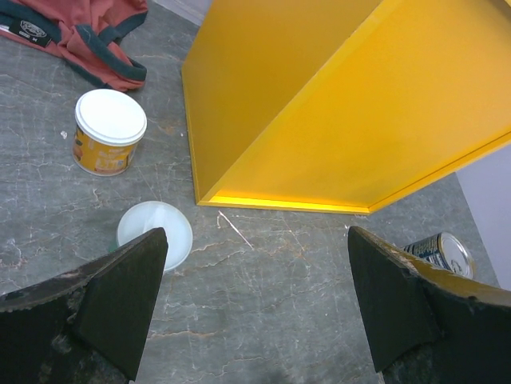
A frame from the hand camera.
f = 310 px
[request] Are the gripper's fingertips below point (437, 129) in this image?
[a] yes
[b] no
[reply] [a]
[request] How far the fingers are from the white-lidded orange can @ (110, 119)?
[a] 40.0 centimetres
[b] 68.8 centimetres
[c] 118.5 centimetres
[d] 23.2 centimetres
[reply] [d]
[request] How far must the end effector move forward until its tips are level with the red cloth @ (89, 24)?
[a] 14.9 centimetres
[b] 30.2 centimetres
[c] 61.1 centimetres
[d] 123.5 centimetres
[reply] [b]
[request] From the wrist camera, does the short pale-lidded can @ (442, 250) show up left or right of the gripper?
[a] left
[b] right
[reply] [b]
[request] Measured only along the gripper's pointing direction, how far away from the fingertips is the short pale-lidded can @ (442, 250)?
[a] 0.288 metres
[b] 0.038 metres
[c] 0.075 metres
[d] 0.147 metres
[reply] [d]
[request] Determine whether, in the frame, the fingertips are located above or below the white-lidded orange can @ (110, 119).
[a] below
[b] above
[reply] [a]
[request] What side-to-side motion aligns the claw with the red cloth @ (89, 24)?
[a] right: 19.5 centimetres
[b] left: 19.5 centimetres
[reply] [b]
